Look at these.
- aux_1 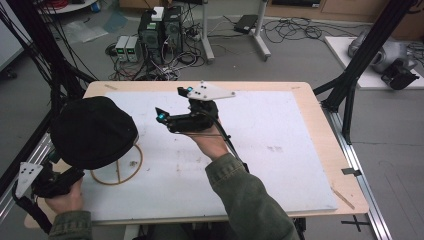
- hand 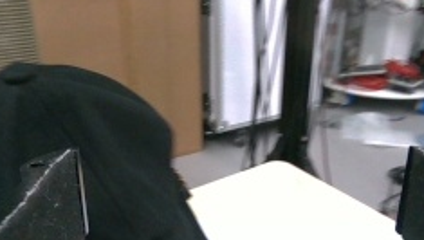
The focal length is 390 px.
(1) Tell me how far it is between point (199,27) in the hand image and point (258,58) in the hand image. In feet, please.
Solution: around 2.8 feet
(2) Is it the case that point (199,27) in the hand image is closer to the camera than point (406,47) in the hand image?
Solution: yes
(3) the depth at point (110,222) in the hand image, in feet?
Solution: around 0.7 feet
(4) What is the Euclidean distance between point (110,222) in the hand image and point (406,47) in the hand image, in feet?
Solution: around 10.5 feet
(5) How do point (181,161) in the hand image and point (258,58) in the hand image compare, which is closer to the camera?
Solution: point (258,58) in the hand image
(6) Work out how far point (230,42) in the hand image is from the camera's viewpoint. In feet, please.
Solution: around 6.5 feet
